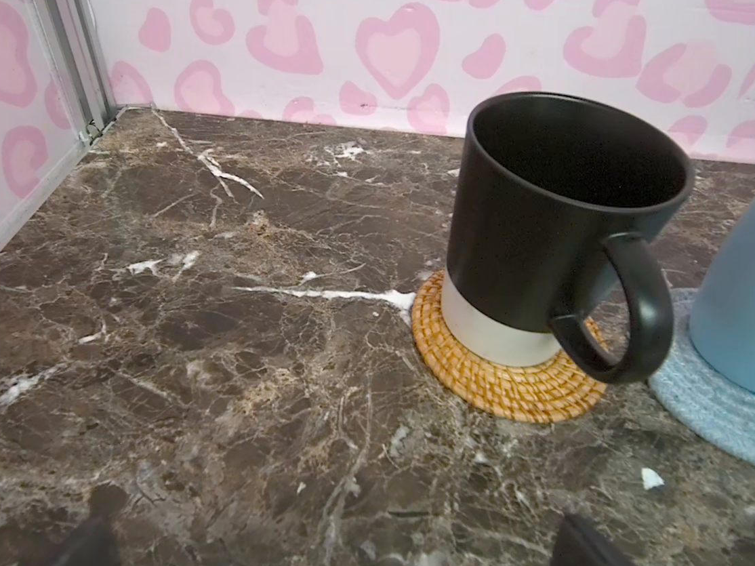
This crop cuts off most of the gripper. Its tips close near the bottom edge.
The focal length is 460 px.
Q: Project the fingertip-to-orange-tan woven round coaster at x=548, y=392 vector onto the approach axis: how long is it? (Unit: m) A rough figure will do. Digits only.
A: 0.12
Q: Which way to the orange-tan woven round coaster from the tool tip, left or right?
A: right
